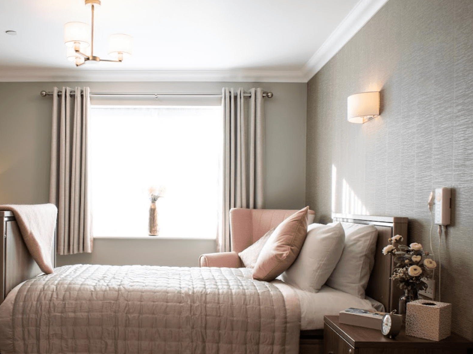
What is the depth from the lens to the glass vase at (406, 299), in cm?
218.2
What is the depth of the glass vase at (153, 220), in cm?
497.3
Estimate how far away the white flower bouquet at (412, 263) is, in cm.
213.5
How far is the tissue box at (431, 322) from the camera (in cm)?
198.4
